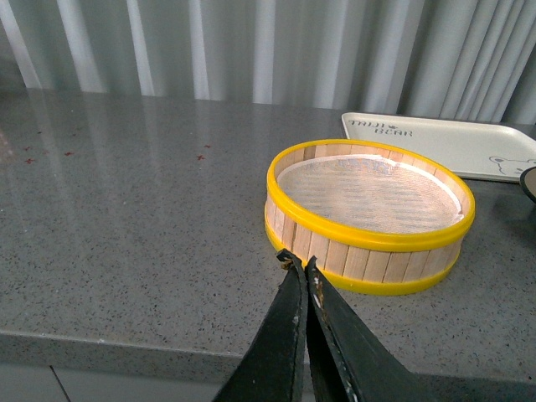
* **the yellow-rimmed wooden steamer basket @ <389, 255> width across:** 18.2 centimeters
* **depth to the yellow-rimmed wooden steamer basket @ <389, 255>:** 28.1 centimeters
